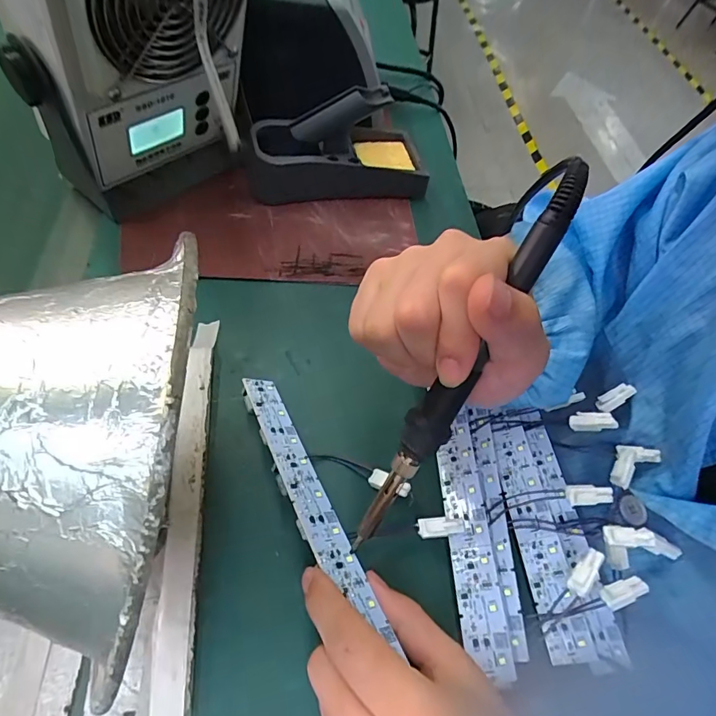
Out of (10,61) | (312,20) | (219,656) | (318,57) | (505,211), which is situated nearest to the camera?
(219,656)

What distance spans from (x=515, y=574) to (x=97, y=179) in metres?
0.439

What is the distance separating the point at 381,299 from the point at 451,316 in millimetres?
38

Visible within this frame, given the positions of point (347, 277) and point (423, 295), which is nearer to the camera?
point (423, 295)

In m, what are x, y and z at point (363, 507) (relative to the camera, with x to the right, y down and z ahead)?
(0.003, 0.093, 0.283)

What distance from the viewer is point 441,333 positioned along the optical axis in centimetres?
18.6

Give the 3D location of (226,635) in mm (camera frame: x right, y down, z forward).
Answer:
(-68, 145, 236)

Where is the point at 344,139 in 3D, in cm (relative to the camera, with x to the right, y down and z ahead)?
(-1.3, -20.3, 42.2)

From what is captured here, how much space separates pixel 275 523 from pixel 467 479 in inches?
4.78

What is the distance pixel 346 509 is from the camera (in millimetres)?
281

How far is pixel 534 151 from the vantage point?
73.25 inches

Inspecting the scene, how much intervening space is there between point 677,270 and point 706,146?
0.278 feet

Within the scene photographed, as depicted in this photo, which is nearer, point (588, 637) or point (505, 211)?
point (588, 637)

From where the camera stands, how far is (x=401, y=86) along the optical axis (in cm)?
55.6

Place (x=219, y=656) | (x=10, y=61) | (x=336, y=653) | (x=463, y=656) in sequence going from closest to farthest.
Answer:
(x=336, y=653) < (x=463, y=656) < (x=219, y=656) < (x=10, y=61)

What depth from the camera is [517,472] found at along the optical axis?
300 mm

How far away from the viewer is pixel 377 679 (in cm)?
16.9

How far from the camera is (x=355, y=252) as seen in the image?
1.343 feet

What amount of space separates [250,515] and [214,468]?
38mm

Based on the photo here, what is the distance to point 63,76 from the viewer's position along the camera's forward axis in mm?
313

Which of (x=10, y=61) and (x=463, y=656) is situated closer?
(x=463, y=656)

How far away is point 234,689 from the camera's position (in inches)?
8.86

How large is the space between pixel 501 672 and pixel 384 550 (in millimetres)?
82
